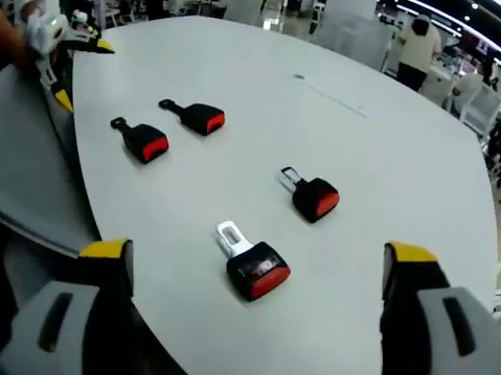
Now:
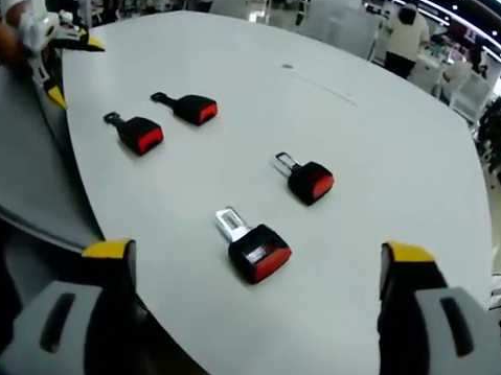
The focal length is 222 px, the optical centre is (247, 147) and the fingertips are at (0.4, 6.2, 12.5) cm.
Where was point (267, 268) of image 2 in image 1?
[264, 287]
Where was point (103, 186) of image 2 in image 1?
[107, 194]
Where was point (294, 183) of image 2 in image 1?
[298, 199]
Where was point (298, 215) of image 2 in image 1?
[301, 233]
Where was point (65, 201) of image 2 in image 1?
[67, 207]
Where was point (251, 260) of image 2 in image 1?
[249, 278]
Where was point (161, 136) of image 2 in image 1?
[166, 145]
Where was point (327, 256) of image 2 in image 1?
[329, 275]
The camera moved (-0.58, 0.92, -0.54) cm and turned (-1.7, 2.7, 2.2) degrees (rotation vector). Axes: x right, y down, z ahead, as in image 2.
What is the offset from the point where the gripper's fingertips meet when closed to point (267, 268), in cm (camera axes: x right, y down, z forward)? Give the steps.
Same point in image 1: (264, 287)
Lens distortion: too large to triangulate
Estimated depth ≈ 18.7 cm
Right of the camera ≈ 1.8 cm
Down from the camera ≈ 11.5 cm
Offset = (right, down, depth) − fingertips = (1.8, 11.5, 18.7) − (0.4, 6.2, 12.5) = (1.4, 5.3, 6.2) cm
Between the fingers? no
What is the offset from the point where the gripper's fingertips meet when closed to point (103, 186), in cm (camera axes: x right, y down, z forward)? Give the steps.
Same point in image 1: (107, 194)
Lens distortion: too large to triangulate
Estimated depth ≈ 25.3 cm
Right of the camera ≈ -19.8 cm
Down from the camera ≈ 5.3 cm
Offset = (right, down, depth) − fingertips = (-19.8, 5.3, 25.3) − (0.4, 6.2, 12.5) = (-20.2, -0.9, 12.8) cm
Between the fingers? no
